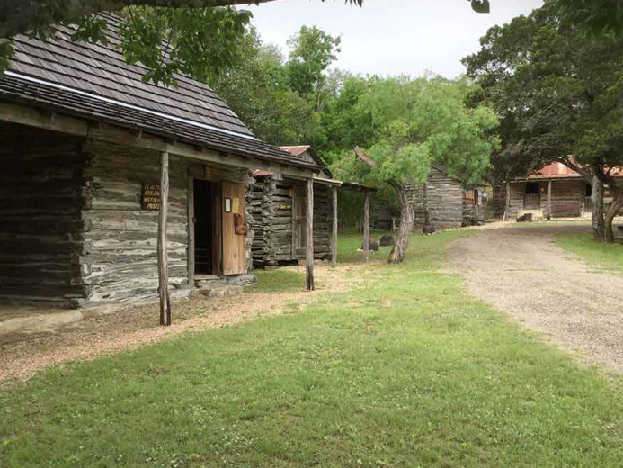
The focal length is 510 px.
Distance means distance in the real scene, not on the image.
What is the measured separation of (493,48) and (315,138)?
11768 mm

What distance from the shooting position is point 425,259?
1819cm

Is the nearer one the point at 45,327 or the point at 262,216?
the point at 45,327

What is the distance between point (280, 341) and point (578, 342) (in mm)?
3922

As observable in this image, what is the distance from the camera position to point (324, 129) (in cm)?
3341

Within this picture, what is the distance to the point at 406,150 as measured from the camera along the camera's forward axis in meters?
15.7

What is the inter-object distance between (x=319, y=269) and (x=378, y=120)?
5.44 meters

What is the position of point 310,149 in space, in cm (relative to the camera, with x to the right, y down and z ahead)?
(-4, -375, 2272)

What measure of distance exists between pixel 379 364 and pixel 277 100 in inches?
916

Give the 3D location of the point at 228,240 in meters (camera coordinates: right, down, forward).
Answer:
(-1.93, 0.16, 11.89)

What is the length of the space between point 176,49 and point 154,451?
3.82 meters

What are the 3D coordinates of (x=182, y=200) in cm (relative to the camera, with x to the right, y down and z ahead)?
(-274, -71, 1075)

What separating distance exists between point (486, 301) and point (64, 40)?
9.38 meters

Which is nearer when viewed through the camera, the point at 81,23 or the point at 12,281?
the point at 81,23

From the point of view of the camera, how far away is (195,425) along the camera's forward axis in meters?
3.94

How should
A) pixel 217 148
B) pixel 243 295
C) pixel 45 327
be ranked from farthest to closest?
1. pixel 243 295
2. pixel 217 148
3. pixel 45 327

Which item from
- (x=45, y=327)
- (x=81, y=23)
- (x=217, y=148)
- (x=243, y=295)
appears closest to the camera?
(x=81, y=23)

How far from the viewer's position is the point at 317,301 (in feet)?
32.4

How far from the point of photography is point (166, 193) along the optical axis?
8013 millimetres

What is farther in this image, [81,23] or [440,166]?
[440,166]

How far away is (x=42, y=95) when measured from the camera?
20.9 ft

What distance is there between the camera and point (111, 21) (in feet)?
38.1

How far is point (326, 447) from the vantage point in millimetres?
3626
